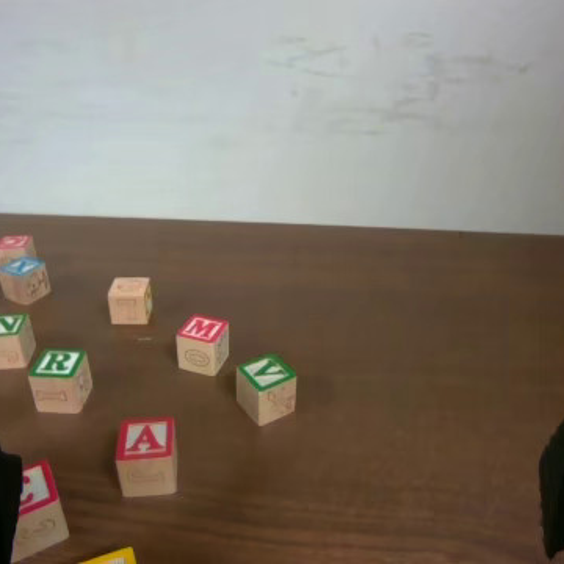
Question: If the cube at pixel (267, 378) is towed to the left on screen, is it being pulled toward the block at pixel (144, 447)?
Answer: Yes.

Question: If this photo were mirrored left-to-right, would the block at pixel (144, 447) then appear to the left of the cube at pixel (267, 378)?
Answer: No.

